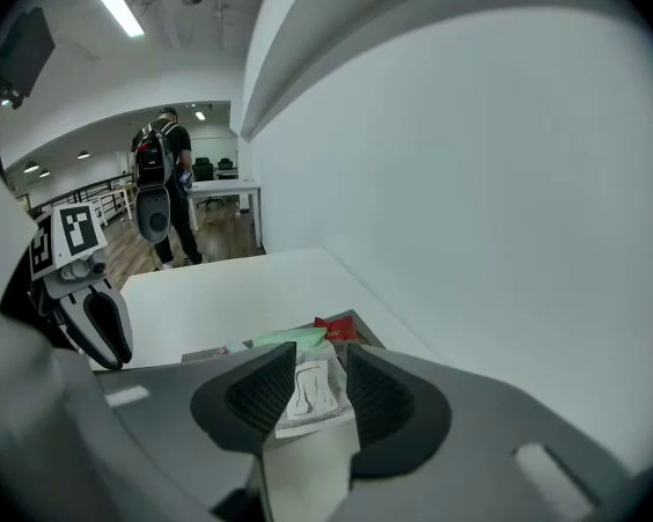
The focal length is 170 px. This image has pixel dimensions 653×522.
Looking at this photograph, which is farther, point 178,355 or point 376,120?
point 376,120

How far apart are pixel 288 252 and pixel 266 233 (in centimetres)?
129.8

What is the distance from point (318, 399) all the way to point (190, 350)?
232mm

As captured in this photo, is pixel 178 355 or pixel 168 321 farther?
pixel 168 321

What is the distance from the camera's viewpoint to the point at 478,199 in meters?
0.184

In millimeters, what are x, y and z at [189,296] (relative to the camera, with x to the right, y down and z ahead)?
(-303, 81, 325)

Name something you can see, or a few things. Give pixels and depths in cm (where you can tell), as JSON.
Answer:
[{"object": "green packet", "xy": [284, 336], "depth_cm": 20.5}, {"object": "white packet", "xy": [309, 392], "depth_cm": 15.2}, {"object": "backpack", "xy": [162, 178]}]

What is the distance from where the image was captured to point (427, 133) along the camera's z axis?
0.221m

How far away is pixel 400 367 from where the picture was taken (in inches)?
2.82

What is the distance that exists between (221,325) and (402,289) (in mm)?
352

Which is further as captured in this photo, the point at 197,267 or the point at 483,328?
the point at 197,267

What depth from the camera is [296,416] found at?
0.133 meters

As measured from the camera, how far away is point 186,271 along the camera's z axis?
1.291ft

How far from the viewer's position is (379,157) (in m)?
0.324

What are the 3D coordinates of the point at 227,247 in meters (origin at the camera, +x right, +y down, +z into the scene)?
(-1.347, -0.186, 2.192)

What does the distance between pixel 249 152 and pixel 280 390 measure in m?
3.433

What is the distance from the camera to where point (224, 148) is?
4.180 meters

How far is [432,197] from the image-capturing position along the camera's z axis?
245 mm
